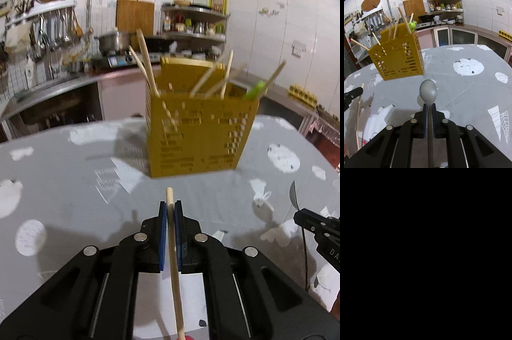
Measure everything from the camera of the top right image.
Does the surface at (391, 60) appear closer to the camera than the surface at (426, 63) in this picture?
Yes
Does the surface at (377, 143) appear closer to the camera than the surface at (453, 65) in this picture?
Yes
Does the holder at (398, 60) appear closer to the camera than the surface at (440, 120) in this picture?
No
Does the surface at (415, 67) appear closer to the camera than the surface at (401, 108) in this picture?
No
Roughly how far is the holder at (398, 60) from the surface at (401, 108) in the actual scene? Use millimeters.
Around 131 mm
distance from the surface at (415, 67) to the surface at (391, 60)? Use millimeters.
Around 77 mm
